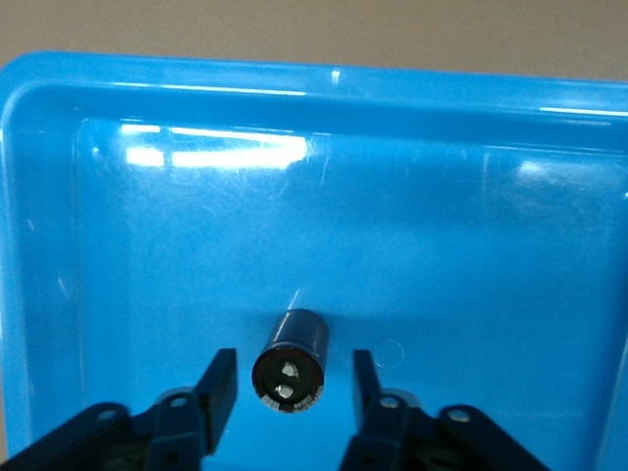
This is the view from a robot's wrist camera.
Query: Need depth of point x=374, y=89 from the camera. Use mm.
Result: 151 mm
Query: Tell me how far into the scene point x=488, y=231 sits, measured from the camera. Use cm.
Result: 18.2 cm
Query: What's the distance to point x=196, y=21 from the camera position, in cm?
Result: 17.8 cm
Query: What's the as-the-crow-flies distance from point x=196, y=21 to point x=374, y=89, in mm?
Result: 95 mm
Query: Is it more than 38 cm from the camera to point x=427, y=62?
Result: nope
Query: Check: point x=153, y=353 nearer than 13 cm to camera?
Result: nope
